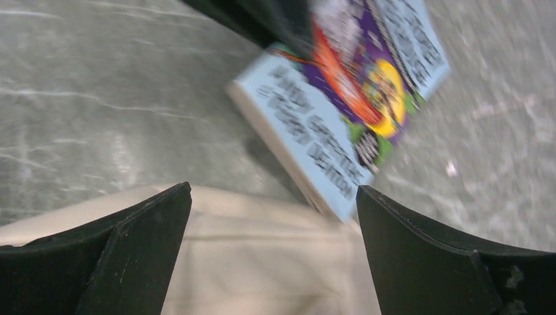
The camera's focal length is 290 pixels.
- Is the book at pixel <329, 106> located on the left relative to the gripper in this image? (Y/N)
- N
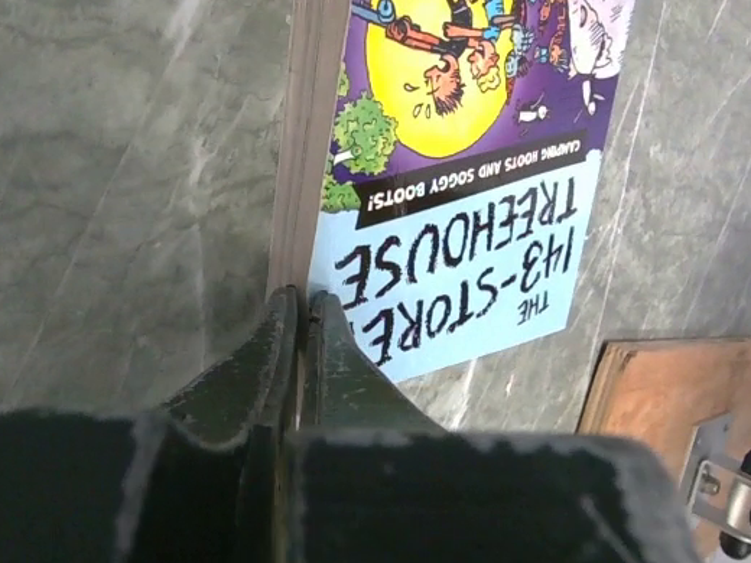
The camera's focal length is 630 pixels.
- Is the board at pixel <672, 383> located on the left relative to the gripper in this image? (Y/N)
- N
